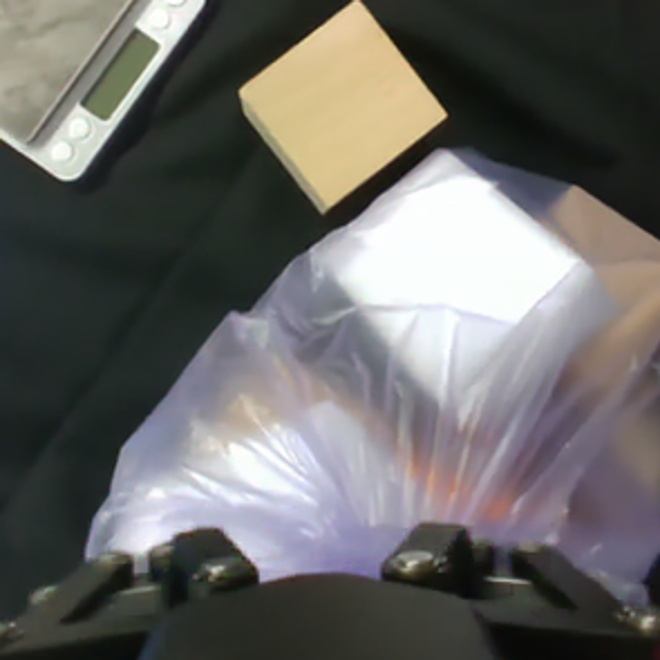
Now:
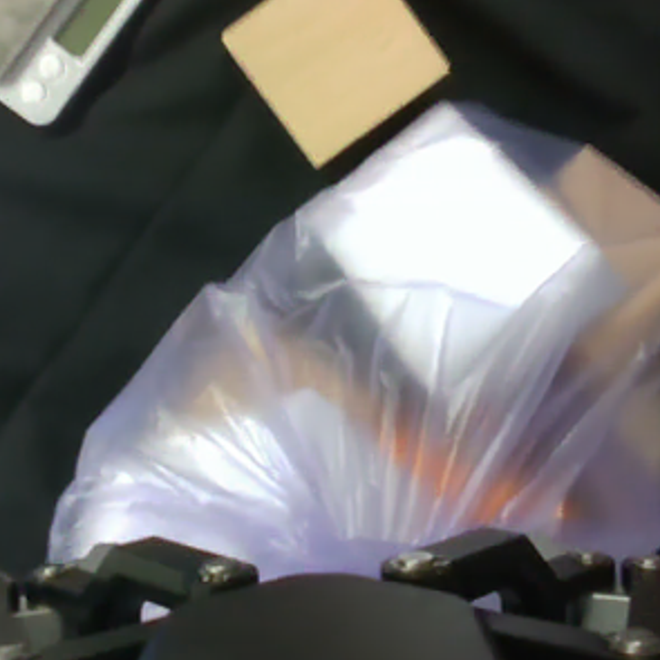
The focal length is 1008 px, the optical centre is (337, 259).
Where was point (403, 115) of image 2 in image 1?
[404, 161]
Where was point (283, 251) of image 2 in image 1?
[299, 284]
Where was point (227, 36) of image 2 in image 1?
[244, 91]
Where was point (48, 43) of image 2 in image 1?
[76, 107]
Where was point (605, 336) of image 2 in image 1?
[598, 354]
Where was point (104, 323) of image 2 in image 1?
[126, 367]
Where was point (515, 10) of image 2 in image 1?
[503, 68]
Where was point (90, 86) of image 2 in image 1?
[115, 145]
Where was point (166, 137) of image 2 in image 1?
[184, 191]
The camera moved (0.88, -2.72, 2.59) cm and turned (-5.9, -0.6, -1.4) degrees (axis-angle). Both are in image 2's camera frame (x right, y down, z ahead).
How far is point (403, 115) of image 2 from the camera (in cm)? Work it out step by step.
Match in image 1: (404, 161)
Lens distortion: small
Without the rotation = (404, 161) rotated by (5.9, 0.6, 1.4) degrees = (419, 57)
Parallax in y = 57 − 115 = -58 px
Pixels from centre = 57 − 259 = -202 px
Depth = (focal length × move down − pixels from centre × move ahead) ÷ parallax = (1008 × (-2.72) − (-202) × 2.59) ÷ (-58) = (-2741.76 − (-523.18)) ÷ (-58) = -2218.58 ÷ (-58) = 38.3 cm
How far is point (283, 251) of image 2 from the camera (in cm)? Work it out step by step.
Match in image 1: (299, 284)
Lens distortion: small
Without the rotation = (299, 284) rotated by (5.9, 0.6, 1.4) degrees = (310, 179)
Parallax in y = 179 − 251 = -72 px
Pixels from centre = 179 − 259 = -80 px
Depth = (focal length × move down − pixels from centre × move ahead) ÷ parallax = (1008 × (-2.72) − (-80) × 2.59) ÷ (-72) = (-2741.76 − (-207.2)) ÷ (-72) = -2534.56 ÷ (-72) = 35.2 cm
